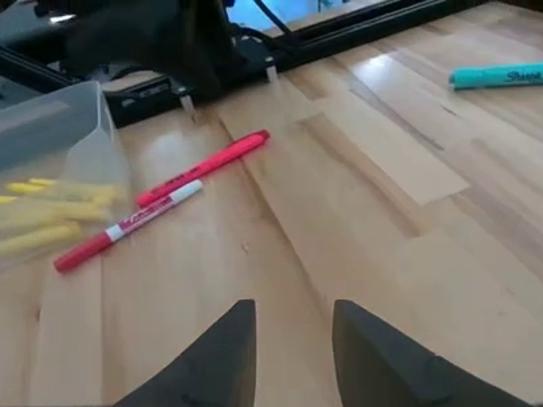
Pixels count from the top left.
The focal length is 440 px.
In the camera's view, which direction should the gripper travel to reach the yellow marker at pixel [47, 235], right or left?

Left.

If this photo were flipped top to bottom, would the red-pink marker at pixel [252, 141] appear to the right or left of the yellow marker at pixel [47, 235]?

Right.

